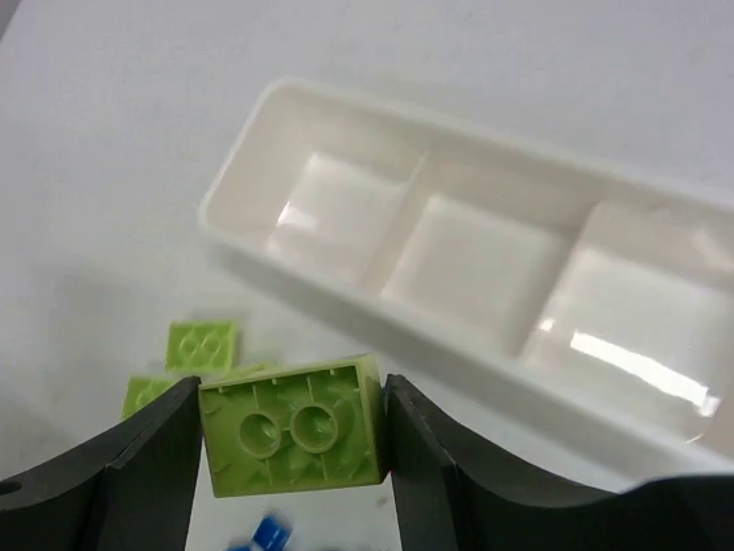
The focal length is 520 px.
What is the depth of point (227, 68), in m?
0.392
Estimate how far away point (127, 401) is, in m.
0.328
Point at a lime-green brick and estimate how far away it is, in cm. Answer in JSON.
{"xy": [292, 441], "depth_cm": 13.3}
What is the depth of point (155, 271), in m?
0.373
